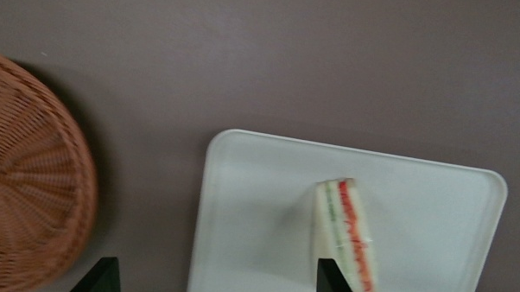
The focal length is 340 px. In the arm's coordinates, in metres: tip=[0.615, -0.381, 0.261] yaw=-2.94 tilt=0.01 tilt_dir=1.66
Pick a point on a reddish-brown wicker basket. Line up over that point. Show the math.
Reddish-brown wicker basket: pixel (19, 193)
Where the gripper would land: (235, 161)
Offset right in the image ≈ -0.266 m
Offset up in the image ≈ -0.037 m
Image right, in the arm's axes = (cos(yaw), sin(yaw)) = (cos(-2.94), sin(-2.94)) = (-0.980, -0.200)
Image up, in the arm's axes = (-sin(yaw), cos(yaw)) = (0.200, -0.980)
Move = offset right × image right + offset up × image up = -0.266 × (-0.980, -0.200) + (-0.037) × (0.200, -0.980) = (0.253, 0.089) m
Goal = tip + move = (0.615, -0.381) + (0.253, 0.089) = (0.868, -0.292) m
Distance to move = √(0.253² + 0.089²) = 0.268 m
Lined up before the move (within 0.02 m)? 0.268 ≥ 0.02, so no
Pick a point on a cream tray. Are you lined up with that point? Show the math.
Cream tray: pixel (252, 202)
Where the gripper would land: (235, 161)
Offset right in the image ≈ 0.022 m
Offset up in the image ≈ -0.053 m
Image right, in the arm's axes = (cos(yaw), sin(yaw)) = (cos(-2.94), sin(-2.94)) = (-0.980, -0.200)
Image up, in the arm's axes = (-sin(yaw), cos(yaw)) = (0.200, -0.980)
Move = offset right × image right + offset up × image up = 0.022 × (-0.980, -0.200) + (-0.053) × (0.200, -0.980) = (-0.032, 0.048) m
Goal = tip + move = (0.615, -0.381) + (-0.032, 0.048) = (0.583, -0.333) m
Distance to move = √((-0.032)² + 0.048²) = 0.058 m
Lined up (within 0.02 m)? 0.058 ≥ 0.02, so no
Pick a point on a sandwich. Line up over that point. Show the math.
Sandwich: pixel (346, 232)
Where the gripper would land: (235, 161)
Offset right in the image ≈ 0.129 m
Offset up in the image ≈ -0.075 m
Image right, in the arm's axes = (cos(yaw), sin(yaw)) = (cos(-2.94), sin(-2.94)) = (-0.980, -0.200)
Image up, in the arm's axes = (-sin(yaw), cos(yaw)) = (0.200, -0.980)
Move = offset right × image right + offset up × image up = 0.129 × (-0.980, -0.200) + (-0.075) × (0.200, -0.980) = (-0.141, 0.048) m
Goal = tip + move = (0.615, -0.381) + (-0.141, 0.048) = (0.474, -0.333) m
Distance to move = √((-0.141)² + 0.048²) = 0.149 m
Lined up before the move (within 0.02 m)? 0.149 ≥ 0.02, so no
